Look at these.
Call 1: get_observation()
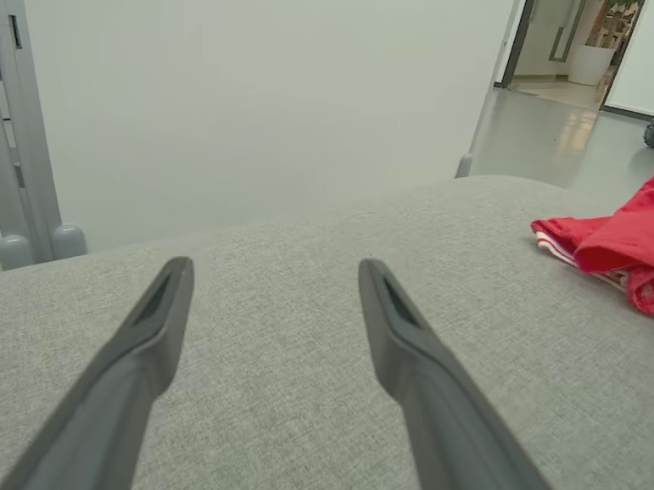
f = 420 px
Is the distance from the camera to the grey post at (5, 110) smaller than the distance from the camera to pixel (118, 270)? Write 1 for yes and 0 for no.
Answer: 0
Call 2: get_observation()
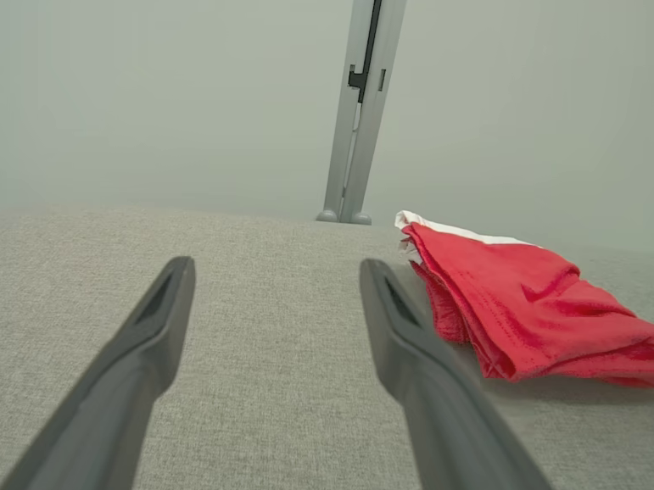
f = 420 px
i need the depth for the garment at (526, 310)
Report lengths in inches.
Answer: 10.9 inches
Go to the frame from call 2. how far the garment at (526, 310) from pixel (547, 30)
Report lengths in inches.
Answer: 24.6 inches
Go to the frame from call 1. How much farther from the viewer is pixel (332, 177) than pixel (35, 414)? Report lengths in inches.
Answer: 27.3 inches
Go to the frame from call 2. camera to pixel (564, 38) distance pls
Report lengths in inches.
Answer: 28.4 inches
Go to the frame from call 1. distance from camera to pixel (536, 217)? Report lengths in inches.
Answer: 17.0 inches
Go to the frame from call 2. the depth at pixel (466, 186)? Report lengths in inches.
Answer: 32.7 inches
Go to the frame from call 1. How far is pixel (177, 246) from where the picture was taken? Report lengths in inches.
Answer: 11.6 inches
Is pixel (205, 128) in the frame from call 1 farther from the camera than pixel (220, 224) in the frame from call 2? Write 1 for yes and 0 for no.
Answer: 1
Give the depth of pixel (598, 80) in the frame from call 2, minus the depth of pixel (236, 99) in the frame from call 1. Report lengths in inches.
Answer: 5.4 inches
